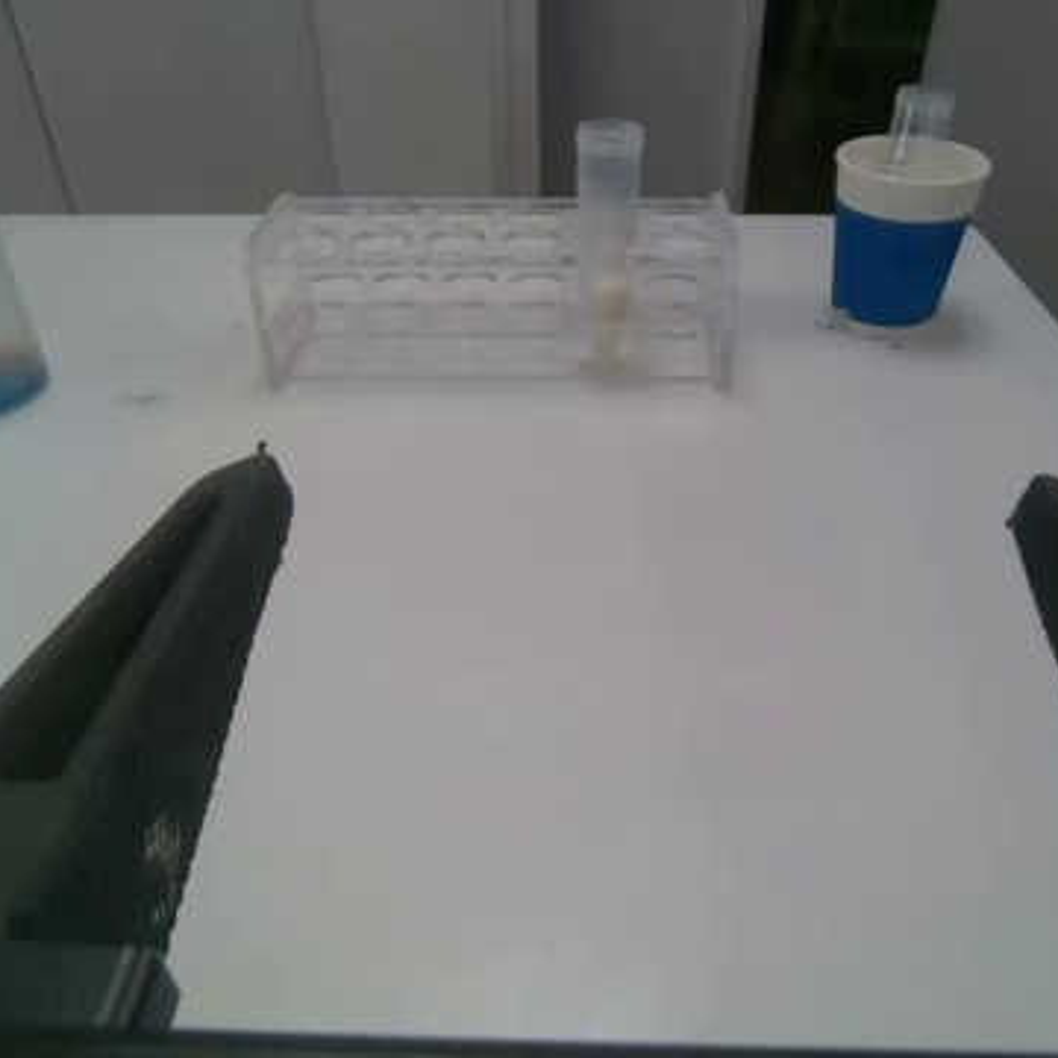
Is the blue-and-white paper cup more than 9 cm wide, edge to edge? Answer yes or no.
No.
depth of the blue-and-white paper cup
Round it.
I'd estimate 48 cm.
